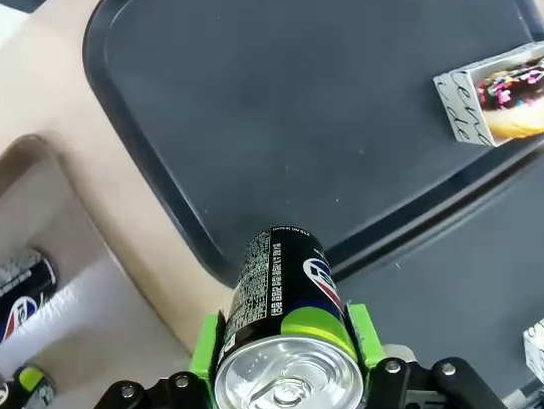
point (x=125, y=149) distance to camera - 25 cm.
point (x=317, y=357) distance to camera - 10 cm.
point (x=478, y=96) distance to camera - 19 cm.
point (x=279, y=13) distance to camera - 23 cm.
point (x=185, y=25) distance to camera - 23 cm.
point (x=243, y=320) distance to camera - 12 cm.
